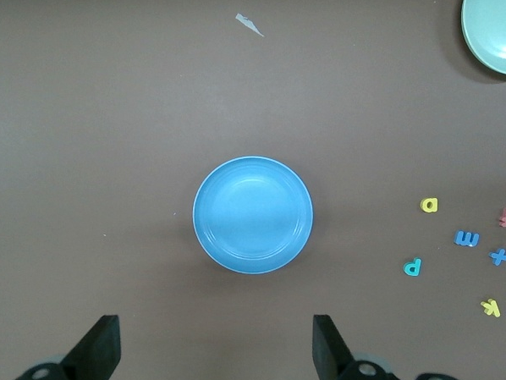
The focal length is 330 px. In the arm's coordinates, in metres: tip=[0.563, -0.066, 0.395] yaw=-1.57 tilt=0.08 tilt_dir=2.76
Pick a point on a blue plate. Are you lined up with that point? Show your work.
Blue plate: pixel (253, 205)
Where the gripper would land: (238, 197)
Gap right in the picture ≈ 0.024 m
Gap up in the picture ≈ -0.014 m
Picture right, in the arm's axes = (cos(yaw), sin(yaw)) = (cos(-1.57), sin(-1.57)) = (0.001, -1.000)
Picture up, in the arm's axes = (-sin(yaw), cos(yaw)) = (1.000, 0.001)
Move = gap right × picture right + gap up × picture up = 0.024 × (0.001, -1.000) + (-0.014) × (1.000, 0.001) = (-0.014, -0.024) m
New position = tip + move = (0.563, -0.066) + (-0.014, -0.024) = (0.549, -0.090) m
Length of the move = √((-0.014)² + (-0.024)²) = 0.028 m
Lined up (within 0.02 m)? 0.028 ≥ 0.02, so no
